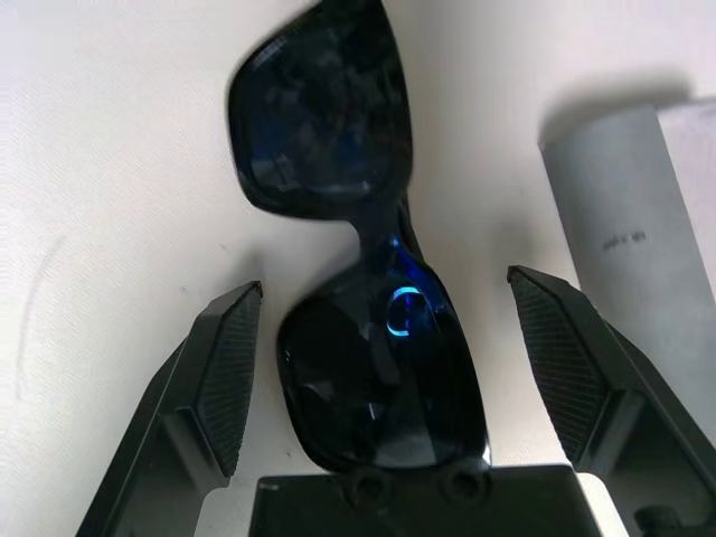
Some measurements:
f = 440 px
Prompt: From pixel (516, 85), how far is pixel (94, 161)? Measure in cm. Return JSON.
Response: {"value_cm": 13.1}

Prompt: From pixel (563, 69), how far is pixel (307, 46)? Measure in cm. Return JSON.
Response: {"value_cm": 8.3}

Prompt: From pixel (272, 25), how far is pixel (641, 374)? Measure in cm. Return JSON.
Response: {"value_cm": 13.4}

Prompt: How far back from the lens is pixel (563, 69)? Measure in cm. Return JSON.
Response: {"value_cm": 14.2}

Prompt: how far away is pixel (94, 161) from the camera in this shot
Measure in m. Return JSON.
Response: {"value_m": 0.128}

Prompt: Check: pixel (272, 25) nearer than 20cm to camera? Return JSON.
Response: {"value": true}

